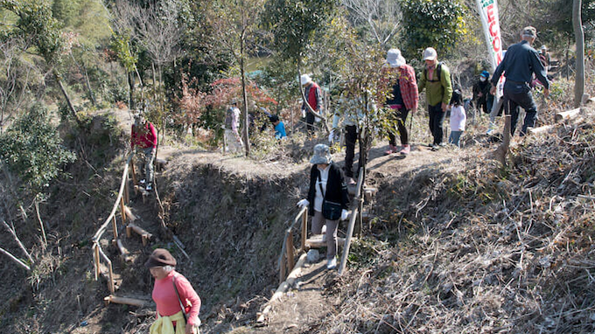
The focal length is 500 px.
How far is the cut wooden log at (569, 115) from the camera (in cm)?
620.9
